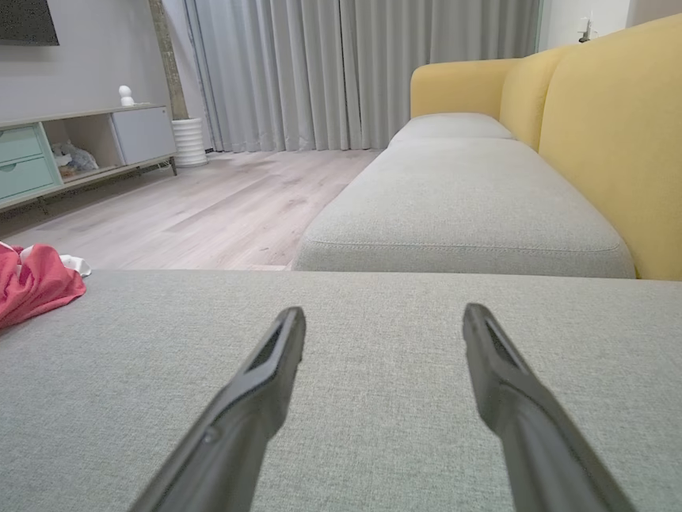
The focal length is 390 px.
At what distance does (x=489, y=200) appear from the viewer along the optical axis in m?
0.70

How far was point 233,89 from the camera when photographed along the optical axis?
3858 mm

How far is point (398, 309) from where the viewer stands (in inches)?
13.55

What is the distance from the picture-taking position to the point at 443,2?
10.431 feet

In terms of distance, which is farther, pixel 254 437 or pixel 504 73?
pixel 504 73

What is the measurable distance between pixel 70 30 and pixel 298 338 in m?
3.36

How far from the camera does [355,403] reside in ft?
0.79

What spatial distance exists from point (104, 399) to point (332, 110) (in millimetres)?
3720

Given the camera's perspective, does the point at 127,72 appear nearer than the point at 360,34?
Yes

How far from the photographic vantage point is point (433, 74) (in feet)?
9.09

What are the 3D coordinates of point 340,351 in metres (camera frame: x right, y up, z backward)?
(-0.001, -0.072, -0.291)

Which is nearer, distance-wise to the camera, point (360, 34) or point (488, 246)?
point (488, 246)

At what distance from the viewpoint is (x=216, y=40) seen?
3729 mm

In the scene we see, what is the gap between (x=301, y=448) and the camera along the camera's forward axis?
214 millimetres

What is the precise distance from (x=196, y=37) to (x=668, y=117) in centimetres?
404.5

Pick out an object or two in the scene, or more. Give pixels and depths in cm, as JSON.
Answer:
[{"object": "low cabinet", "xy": [14, 168], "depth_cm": 200.4}]

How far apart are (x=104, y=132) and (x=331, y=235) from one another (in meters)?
2.49

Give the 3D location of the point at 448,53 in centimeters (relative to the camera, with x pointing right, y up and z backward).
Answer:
(90.1, 168.5, -330.1)
